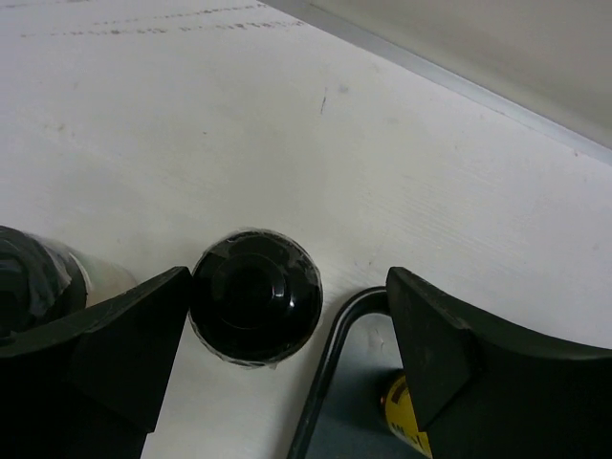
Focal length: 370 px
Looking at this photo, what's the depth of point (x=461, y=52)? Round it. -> 33 cm.
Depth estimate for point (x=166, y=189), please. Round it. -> 27 cm.
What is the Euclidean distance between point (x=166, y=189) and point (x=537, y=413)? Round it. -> 26 cm.
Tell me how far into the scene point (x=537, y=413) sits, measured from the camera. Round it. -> 6 cm.
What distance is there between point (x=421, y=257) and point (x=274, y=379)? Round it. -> 14 cm.
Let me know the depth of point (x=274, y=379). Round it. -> 25 cm.
